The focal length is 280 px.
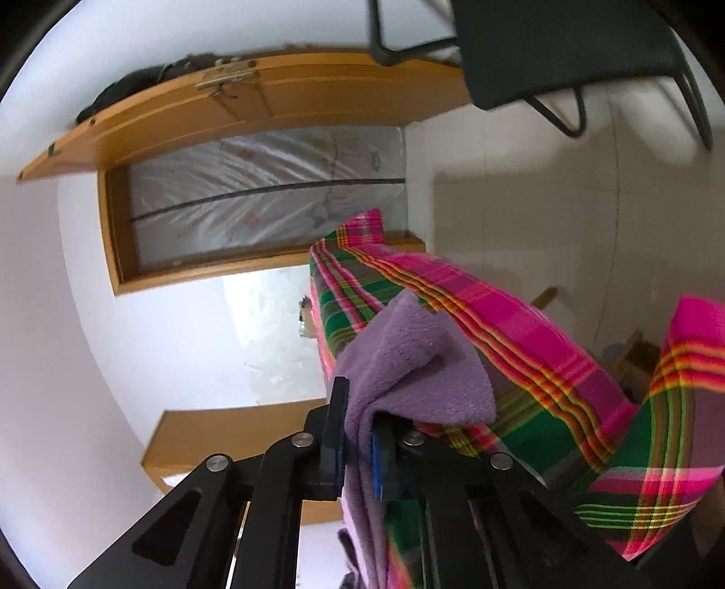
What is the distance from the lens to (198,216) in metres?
1.539

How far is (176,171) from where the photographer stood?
138.2 cm

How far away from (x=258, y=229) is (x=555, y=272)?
1.631 meters

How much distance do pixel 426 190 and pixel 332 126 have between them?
731 millimetres

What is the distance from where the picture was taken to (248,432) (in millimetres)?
1567

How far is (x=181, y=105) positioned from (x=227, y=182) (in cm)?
94.6

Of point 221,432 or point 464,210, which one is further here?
point 221,432

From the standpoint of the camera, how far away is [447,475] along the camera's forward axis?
0.065m

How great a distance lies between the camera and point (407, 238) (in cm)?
180.2

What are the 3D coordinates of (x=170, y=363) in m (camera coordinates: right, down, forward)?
(-1.321, 0.357, 1.587)

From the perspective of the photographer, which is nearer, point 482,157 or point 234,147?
point 482,157

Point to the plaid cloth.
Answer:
[521, 345]

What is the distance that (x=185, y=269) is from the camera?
1.431m

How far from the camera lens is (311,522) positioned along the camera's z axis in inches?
64.44

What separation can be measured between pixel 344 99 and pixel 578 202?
0.980 meters

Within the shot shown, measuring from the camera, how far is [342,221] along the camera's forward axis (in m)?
1.749

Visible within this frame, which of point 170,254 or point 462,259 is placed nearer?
point 462,259

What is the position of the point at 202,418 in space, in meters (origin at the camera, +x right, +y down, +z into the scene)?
(-1.125, 0.762, 1.653)
